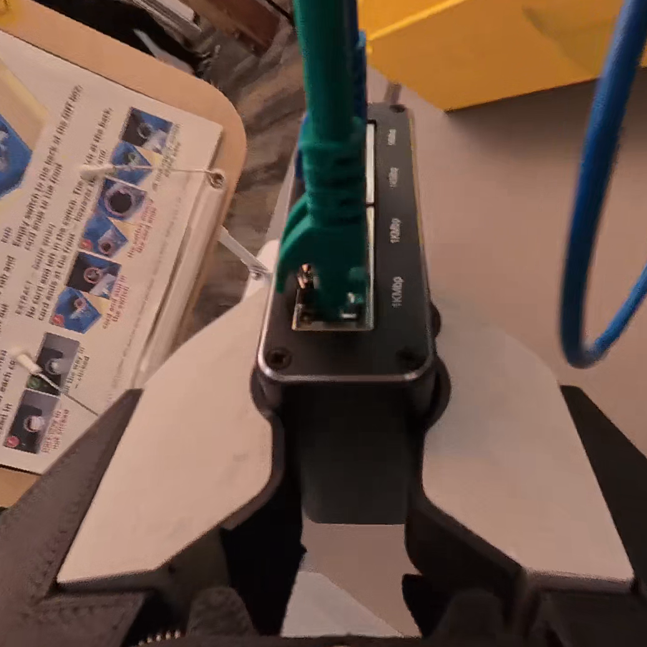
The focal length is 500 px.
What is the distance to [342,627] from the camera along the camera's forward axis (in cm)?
31.6

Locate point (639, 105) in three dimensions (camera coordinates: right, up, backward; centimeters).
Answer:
(18.6, 12.7, -28.1)

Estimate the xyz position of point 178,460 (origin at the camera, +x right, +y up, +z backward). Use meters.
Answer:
(-0.022, -0.022, -0.080)

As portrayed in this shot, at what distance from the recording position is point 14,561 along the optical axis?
0.067 metres

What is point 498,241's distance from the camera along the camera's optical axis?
333 millimetres

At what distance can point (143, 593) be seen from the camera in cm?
6.3

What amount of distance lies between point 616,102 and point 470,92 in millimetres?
319

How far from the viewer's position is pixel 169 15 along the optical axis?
4.384 meters

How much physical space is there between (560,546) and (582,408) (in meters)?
0.029

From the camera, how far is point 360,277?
8.2cm

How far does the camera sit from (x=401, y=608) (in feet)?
1.008

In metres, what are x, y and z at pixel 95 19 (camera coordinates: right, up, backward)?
(-0.953, 1.289, -2.235)

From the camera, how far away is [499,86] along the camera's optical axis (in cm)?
34.9

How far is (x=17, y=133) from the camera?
1.205ft
